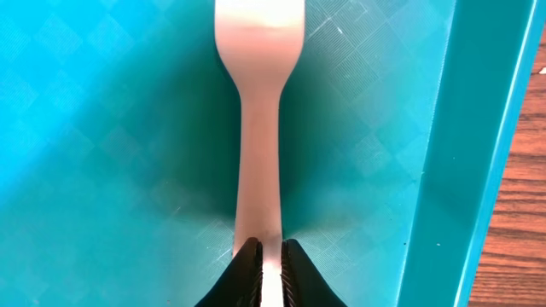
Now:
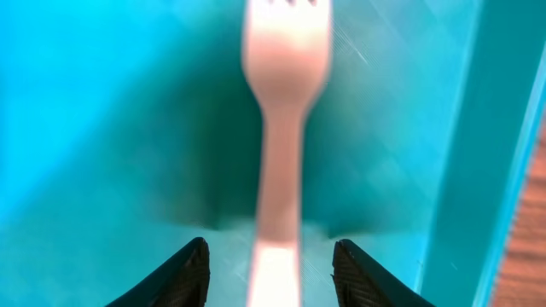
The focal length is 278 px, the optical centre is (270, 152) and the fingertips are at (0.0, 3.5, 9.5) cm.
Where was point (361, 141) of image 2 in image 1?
[342, 120]
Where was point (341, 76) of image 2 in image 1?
[321, 52]
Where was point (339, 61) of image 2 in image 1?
[318, 36]
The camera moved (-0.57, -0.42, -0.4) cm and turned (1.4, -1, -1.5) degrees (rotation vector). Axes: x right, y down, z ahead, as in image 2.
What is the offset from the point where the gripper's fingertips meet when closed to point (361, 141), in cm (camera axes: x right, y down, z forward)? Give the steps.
Same point in image 1: (342, 120)
Lens distortion: small
With the camera's turn undone = (342, 120) rotated by (-1.4, 1, 1.5) degrees = (348, 129)
Shift in x = 348 - 361 = -13 px
Pixels from centre = 348 - 270 = 78 px
Depth = (focal length * move right - pixels from centre * move ahead) / shift = (278 * (-0.57) - 78 * (-0.4)) / (-13) = (-158.46 - (-31.2)) / (-13) = -127.26 / (-13) = 9.8 cm
Right of the camera = (x - centre x) * depth / focal length = (361 - 270) * 9.8 / 278 = 3.2 cm
Down from the camera = (y - centre y) * depth / focal length = (141 - 152) * 9.8 / 278 = -0.4 cm
From the fingertips = (right, down, depth) - fingertips = (3.2, -0.4, 9.8) - (0.0, 3.5, 9.5) = (3.2, -3.9, 0.3) cm
Between the fingers? no
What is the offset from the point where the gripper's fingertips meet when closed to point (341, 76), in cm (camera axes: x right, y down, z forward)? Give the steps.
Same point in image 1: (321, 52)
Lens distortion: small
With the camera's turn undone = (321, 52) rotated by (-1.4, 1, 1.5) degrees = (328, 61)
Shift in y = 61 - 76 = -15 px
Pixels from centre = 61 - 152 = -91 px
Depth = (focal length * move down - pixels from centre * move ahead) / shift = (278 * (-0.42) - (-91) * (-0.4)) / (-15) = (-116.76 - 36.4) / (-15) = -153.16 / (-15) = 10.2 cm
Right of the camera = (x - centre x) * depth / focal length = (341 - 270) * 10.2 / 278 = 2.6 cm
Down from the camera = (y - centre y) * depth / focal length = (76 - 152) * 10.2 / 278 = -2.8 cm
From the fingertips = (right, down, depth) - fingertips = (2.6, -2.8, 10.2) - (0.0, 3.5, 9.5) = (2.6, -6.3, 0.7) cm
Between the fingers? no
